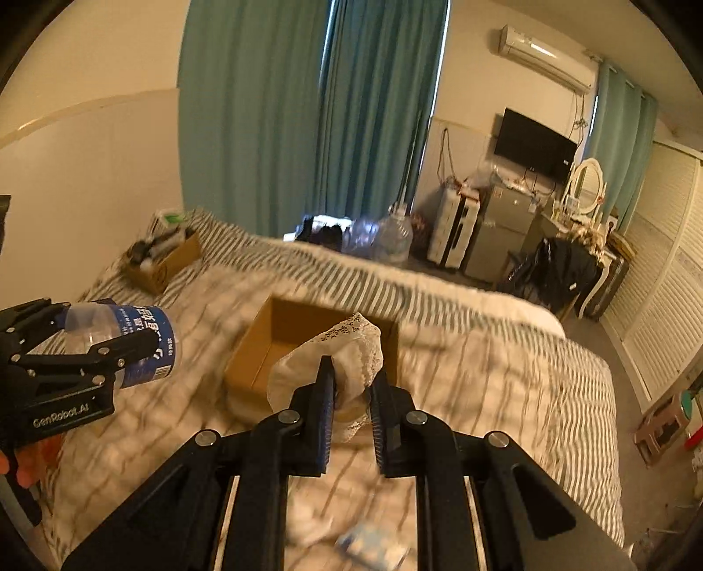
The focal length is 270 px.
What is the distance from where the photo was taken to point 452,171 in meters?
2.009

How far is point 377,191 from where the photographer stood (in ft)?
7.575

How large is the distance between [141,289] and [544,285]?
1.743 metres

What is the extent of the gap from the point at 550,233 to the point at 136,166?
249.2cm

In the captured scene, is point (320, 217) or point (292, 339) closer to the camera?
point (292, 339)

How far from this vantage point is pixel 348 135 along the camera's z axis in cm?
208.3

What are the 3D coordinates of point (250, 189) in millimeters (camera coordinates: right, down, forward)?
(-588, -614, 1425)

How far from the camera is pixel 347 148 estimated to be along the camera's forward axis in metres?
2.156

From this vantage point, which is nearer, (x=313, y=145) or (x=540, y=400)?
(x=540, y=400)

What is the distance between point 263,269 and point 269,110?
1.248 m

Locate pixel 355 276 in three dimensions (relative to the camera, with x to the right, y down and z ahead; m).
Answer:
(0.011, -0.046, 0.696)

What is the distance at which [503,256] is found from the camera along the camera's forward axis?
6.196 ft

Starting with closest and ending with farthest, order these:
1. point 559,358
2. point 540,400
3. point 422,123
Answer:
1. point 540,400
2. point 559,358
3. point 422,123

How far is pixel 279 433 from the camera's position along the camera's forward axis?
0.214 feet

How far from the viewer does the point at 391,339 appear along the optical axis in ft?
1.451

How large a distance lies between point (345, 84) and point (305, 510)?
256.6 cm

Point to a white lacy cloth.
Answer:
(347, 351)

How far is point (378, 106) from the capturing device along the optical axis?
188.7 centimetres
